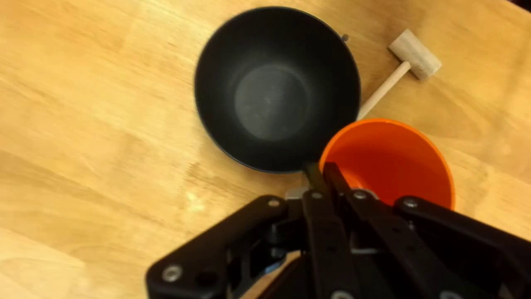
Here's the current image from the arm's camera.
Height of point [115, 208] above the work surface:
0.0 centimetres.
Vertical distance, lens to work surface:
37.3 centimetres.
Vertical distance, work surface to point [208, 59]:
5.4 centimetres.
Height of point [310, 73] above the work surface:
1.6 centimetres.
